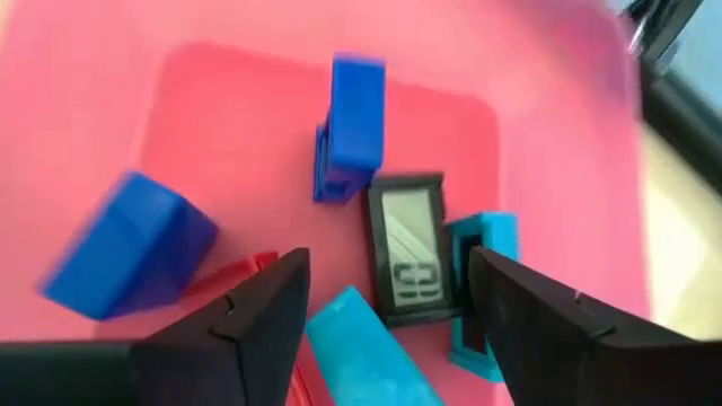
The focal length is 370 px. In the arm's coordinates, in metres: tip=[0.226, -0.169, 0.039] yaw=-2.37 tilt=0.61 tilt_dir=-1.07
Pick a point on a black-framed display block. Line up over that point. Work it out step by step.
Black-framed display block: at (408, 259)
Where the gripper would land: (360, 269)
Error right in the image ≈ 0.018 m
Error up in the image ≈ 0.004 m
Image right, in the arm's axes = (cos(yaw), sin(yaw)) = (cos(-2.37), sin(-2.37)) = (-0.717, -0.697)
Image up, in the arm's axes = (-sin(yaw), cos(yaw)) = (0.697, -0.717)
Move = error right × image right + error up × image up = 0.018 × (-0.717, -0.697) + 0.004 × (0.697, -0.717) = (-0.010, -0.015) m
Goal = tip + move = (0.226, -0.169) + (-0.010, -0.015) = (0.216, -0.184) m
Length of the move = √((-0.010)² + (-0.015)²) = 0.018 m
Already lined up (within 0.02 m)? 0.018 < 0.02, so yes
